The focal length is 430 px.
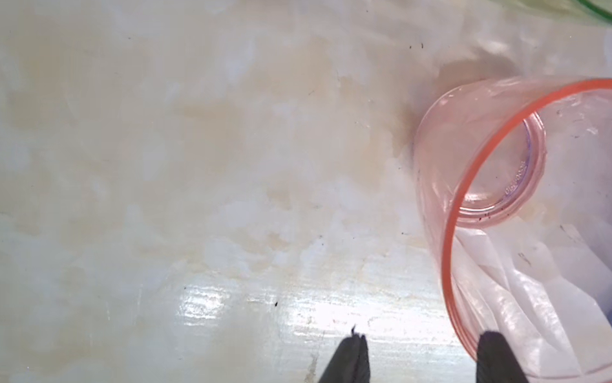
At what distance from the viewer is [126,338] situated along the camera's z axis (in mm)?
217

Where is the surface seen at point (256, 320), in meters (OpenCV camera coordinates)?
(-0.018, 0.051, 0.214)

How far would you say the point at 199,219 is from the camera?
200mm

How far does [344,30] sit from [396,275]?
0.107m

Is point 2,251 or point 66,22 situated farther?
point 2,251

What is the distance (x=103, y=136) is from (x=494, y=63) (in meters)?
0.161

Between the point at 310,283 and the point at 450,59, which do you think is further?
the point at 310,283

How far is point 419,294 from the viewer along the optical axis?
21.0 cm

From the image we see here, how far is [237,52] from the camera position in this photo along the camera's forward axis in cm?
17.8

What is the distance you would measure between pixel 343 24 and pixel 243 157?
66mm

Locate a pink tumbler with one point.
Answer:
[583, 242]

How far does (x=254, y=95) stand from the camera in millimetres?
183

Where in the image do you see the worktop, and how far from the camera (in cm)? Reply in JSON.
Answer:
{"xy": [60, 83], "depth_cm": 18.5}

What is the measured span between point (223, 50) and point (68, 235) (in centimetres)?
9.0

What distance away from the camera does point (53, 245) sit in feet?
0.672

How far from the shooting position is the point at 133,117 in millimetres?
188

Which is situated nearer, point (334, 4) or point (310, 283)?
point (334, 4)

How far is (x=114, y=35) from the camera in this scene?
0.585 ft

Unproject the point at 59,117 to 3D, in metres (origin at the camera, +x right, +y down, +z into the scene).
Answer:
(-0.088, -0.028, 0.189)
